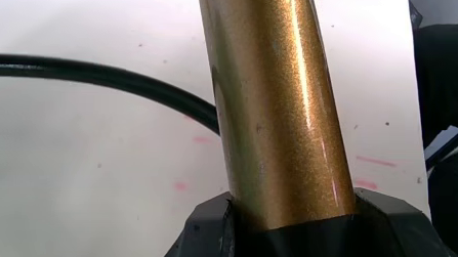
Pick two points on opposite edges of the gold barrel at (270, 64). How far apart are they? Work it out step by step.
Real size: about 2.5 cm
Opposite edges: (212, 76), (324, 54)
Size in pixels = sqrt((324 - 212)^2 + (76 - 54)^2) = 114 px
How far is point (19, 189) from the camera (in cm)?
17.2
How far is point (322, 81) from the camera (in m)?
0.087
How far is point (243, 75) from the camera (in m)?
0.085
